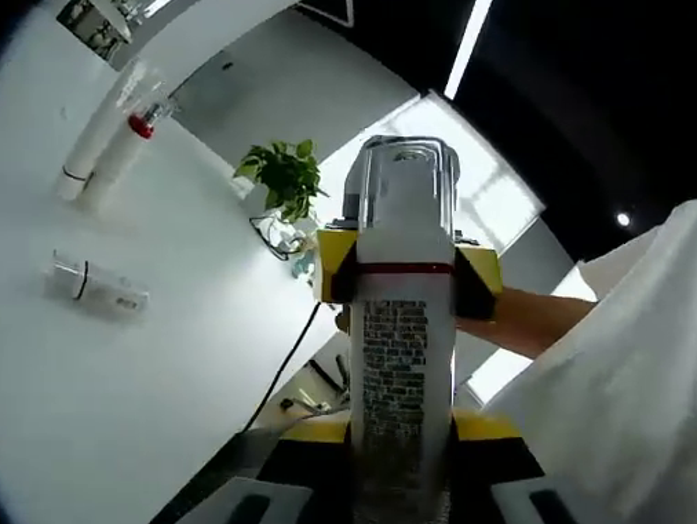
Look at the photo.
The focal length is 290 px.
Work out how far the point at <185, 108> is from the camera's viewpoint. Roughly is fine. 2.6m
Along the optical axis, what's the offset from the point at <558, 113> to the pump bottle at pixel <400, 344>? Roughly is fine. -1.7m
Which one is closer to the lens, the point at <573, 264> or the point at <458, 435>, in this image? the point at <458, 435>
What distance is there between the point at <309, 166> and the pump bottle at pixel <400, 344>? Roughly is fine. 1.2m
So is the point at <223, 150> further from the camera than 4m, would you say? no
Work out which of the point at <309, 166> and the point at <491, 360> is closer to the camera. the point at <309, 166>
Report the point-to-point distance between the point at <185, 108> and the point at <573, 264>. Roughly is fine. 4.8m
